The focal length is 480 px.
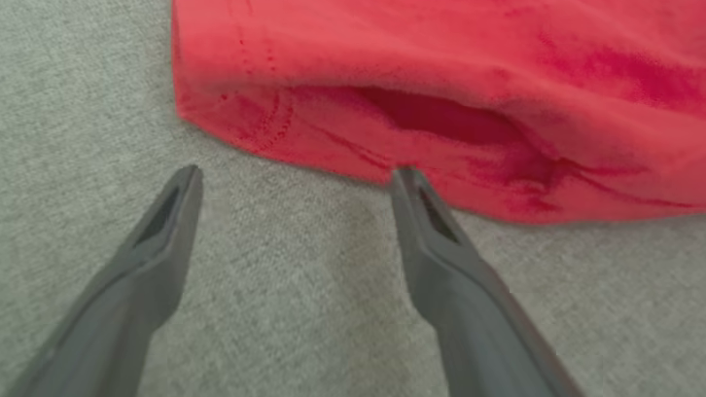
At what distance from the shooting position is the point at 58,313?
0.092m

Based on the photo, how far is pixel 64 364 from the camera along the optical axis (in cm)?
5.9

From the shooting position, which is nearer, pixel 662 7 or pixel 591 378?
pixel 591 378

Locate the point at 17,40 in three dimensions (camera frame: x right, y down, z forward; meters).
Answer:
(-0.097, -0.045, 0.122)

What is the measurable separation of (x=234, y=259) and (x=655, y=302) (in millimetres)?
99

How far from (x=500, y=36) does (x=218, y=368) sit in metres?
0.116

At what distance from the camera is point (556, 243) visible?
0.125 metres

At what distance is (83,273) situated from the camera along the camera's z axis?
97 mm

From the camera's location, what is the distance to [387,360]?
0.339ft

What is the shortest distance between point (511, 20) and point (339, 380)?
112 millimetres

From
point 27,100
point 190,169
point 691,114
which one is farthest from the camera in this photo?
point 691,114

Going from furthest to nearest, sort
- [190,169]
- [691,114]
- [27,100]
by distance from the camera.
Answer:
[691,114]
[27,100]
[190,169]

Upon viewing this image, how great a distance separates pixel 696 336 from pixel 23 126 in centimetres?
16.8

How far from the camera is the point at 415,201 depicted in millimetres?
93

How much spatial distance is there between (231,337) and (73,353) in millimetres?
40

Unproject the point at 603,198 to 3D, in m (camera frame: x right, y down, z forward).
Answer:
(0.057, -0.001, 0.118)

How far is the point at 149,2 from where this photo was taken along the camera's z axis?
0.455 feet

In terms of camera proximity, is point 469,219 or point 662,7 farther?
point 662,7

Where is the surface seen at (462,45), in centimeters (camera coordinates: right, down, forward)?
(3.0, -4.3, 13.5)

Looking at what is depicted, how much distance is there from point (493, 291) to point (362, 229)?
4.3 cm

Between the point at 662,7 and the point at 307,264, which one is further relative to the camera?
the point at 662,7

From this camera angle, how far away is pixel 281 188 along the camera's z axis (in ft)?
0.379

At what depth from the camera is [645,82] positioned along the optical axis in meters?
0.143
